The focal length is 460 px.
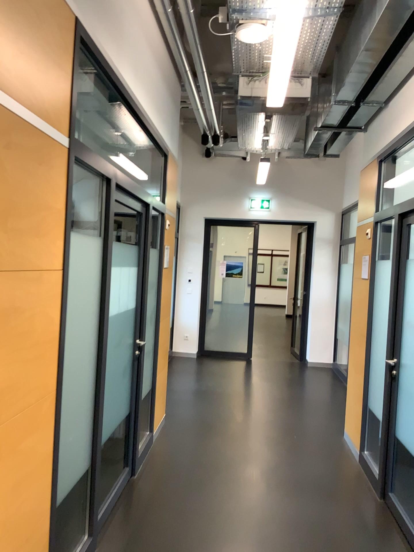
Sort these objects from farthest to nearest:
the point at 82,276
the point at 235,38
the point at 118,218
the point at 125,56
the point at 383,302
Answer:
the point at 118,218
the point at 383,302
the point at 235,38
the point at 125,56
the point at 82,276

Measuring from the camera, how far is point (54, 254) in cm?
183

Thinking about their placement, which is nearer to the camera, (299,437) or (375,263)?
(375,263)

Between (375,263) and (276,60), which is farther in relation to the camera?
(375,263)

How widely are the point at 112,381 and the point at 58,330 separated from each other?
215cm

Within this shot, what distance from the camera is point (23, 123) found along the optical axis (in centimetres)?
152

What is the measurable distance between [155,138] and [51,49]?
1.88 m

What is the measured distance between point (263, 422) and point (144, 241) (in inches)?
88.5

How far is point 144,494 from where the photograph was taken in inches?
126

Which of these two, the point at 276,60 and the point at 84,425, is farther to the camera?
the point at 276,60

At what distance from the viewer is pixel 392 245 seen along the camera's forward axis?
3436mm

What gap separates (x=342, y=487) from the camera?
346 cm

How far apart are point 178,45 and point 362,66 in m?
1.39

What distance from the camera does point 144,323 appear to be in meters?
3.99

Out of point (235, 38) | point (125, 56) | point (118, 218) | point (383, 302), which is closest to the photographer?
point (125, 56)

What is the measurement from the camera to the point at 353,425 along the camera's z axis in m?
4.11

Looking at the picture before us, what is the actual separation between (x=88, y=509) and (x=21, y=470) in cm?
127

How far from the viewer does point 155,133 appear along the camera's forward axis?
3.50 metres

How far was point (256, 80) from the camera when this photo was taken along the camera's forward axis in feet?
11.8

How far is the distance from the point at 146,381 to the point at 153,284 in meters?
0.85

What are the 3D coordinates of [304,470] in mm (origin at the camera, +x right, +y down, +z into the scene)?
(787, 1609, 3697)

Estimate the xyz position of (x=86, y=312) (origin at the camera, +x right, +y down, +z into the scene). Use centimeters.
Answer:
(-61, 22, 233)

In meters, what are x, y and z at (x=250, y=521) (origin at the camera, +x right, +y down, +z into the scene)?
(0.28, 1.61, 2.93)
